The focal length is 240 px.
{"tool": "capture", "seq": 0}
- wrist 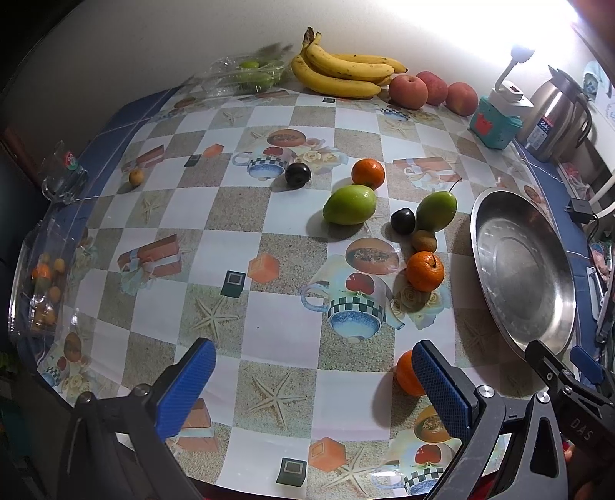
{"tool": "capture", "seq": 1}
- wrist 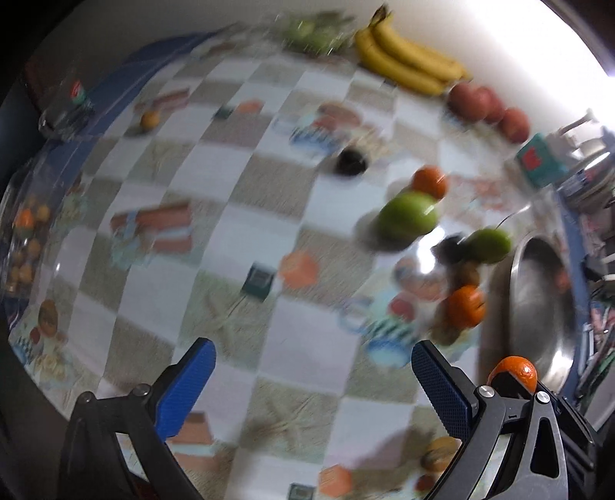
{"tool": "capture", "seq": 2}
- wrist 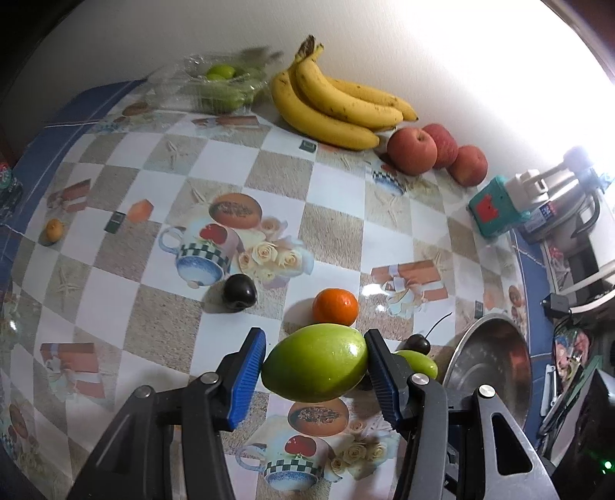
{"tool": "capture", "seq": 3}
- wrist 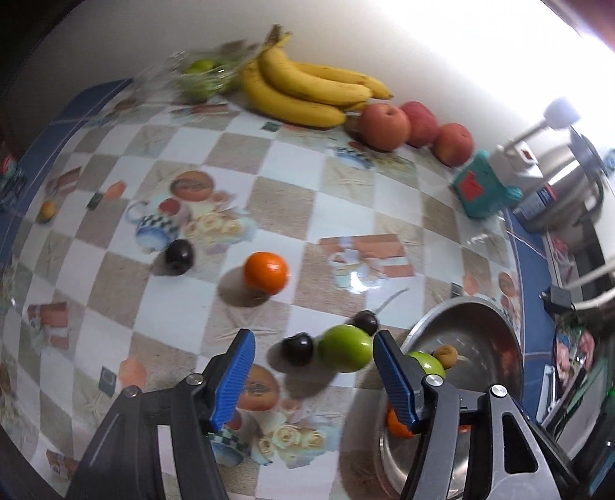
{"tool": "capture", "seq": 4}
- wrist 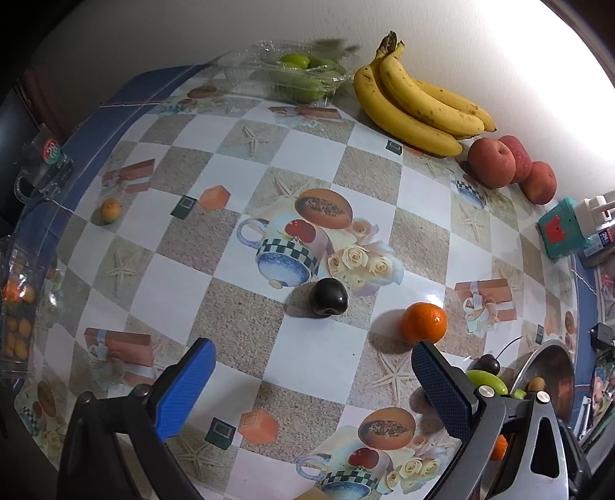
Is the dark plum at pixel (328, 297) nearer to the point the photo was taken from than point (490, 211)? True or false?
true
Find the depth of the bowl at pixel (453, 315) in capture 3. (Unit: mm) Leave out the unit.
211
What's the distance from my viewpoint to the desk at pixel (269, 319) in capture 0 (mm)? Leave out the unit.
202
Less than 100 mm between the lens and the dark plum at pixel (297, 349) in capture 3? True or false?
false
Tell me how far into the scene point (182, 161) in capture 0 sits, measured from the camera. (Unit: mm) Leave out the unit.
278
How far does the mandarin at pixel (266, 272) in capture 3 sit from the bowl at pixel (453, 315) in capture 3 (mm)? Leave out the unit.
190
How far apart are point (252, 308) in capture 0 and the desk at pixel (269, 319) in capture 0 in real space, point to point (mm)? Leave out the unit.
18
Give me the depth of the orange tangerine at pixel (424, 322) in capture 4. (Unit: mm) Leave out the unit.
154
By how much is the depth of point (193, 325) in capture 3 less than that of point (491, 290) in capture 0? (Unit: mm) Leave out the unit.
37
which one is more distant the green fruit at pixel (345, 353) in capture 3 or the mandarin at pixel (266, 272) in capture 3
mandarin
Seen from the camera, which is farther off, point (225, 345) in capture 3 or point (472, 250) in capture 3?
point (472, 250) in capture 3
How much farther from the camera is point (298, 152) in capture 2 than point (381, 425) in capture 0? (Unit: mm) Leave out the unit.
99
